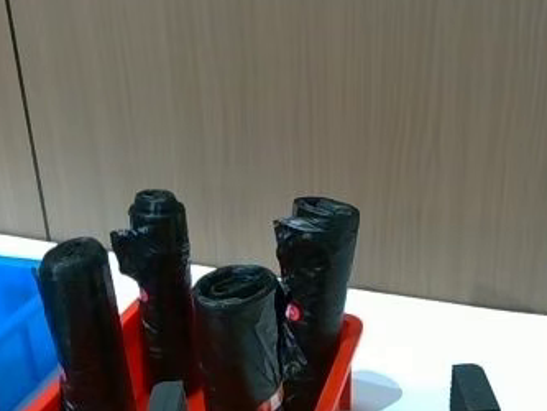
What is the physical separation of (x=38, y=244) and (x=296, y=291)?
44.5cm

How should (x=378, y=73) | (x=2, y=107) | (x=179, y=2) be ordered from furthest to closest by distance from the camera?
1. (x=2, y=107)
2. (x=179, y=2)
3. (x=378, y=73)

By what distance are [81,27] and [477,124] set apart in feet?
1.312

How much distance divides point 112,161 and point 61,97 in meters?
0.086

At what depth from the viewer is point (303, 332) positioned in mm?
443

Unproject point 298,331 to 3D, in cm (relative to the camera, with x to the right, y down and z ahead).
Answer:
(1.7, 8.6, 44.4)

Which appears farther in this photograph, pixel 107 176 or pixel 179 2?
pixel 107 176

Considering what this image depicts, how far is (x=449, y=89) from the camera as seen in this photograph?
0.552m

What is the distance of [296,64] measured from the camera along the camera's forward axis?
59.2 cm

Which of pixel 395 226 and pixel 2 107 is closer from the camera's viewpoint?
pixel 395 226

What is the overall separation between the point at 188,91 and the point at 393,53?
207mm

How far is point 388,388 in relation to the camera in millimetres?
512

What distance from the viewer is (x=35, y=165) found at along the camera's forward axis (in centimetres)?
74.4

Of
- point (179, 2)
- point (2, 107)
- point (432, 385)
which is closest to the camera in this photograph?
point (432, 385)

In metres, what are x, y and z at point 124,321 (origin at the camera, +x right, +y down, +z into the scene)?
(-0.110, 0.085, 0.485)

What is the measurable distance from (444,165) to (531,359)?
0.183 m

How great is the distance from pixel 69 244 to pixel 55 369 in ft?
0.661

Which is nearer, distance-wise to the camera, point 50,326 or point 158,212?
point 50,326

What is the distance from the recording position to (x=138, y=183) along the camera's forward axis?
704 mm

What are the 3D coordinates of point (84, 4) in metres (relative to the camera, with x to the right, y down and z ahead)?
(-0.187, -0.200, 0.645)

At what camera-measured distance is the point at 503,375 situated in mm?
524

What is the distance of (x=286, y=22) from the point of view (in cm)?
58.0

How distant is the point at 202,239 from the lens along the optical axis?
70.3 cm
